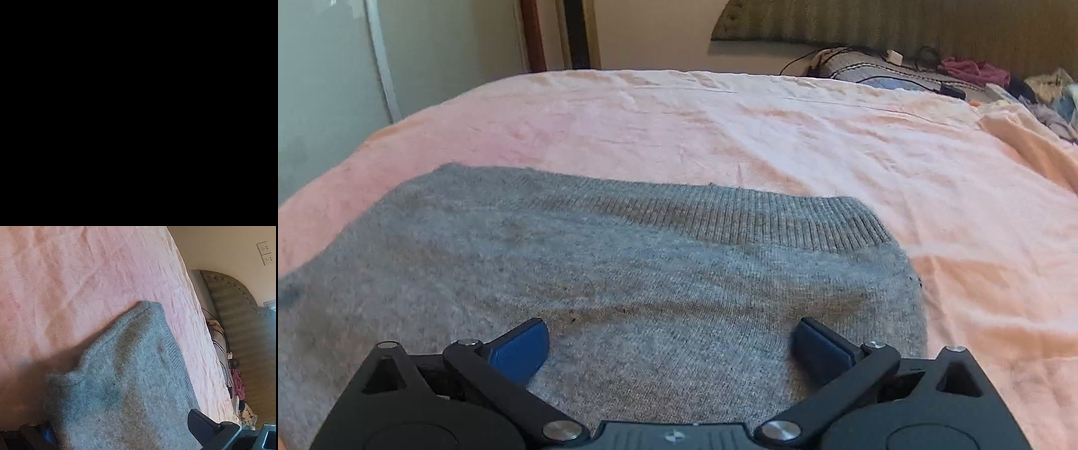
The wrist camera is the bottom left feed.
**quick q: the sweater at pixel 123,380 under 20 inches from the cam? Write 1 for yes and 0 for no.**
1

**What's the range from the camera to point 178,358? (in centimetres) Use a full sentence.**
Point 178,358 has a depth from the camera of 34.9 centimetres.

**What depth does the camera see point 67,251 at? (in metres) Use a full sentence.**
From the lens, point 67,251 is about 0.183 metres away.

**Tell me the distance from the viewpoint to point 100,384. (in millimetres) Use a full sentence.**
Point 100,384 is at a depth of 170 millimetres.

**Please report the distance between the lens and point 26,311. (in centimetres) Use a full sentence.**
The camera is separated from point 26,311 by 12.9 centimetres.

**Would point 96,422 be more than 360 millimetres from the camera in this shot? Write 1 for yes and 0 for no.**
0

